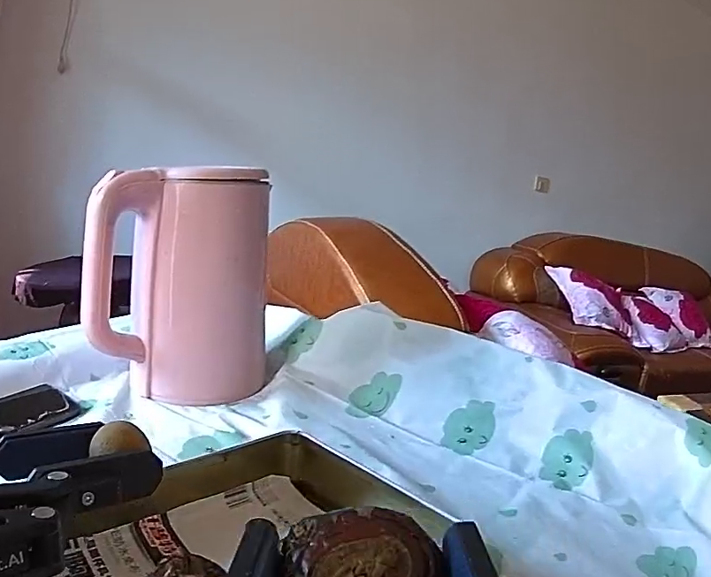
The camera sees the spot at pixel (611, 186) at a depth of 3091 millimeters.
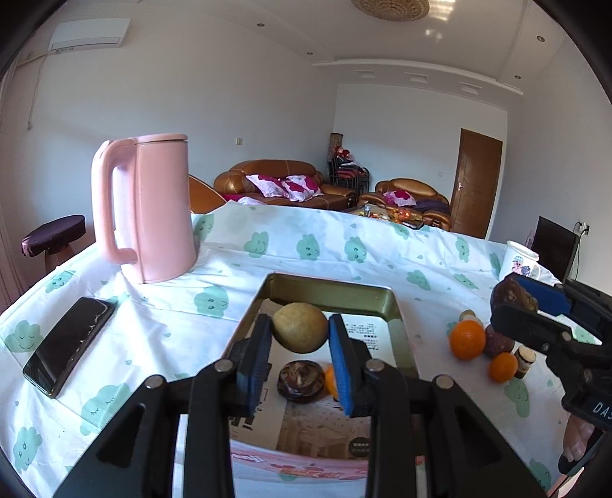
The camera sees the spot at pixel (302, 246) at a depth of 437 millimeters.
